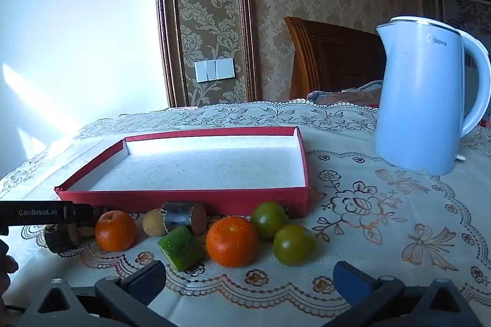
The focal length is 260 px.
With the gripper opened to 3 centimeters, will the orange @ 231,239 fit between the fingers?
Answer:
No.
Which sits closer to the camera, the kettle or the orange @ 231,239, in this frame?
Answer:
The orange is the nearer one.
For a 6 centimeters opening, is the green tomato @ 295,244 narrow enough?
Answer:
Yes.
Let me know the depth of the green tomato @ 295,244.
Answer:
I'd estimate 18.9 centimeters.
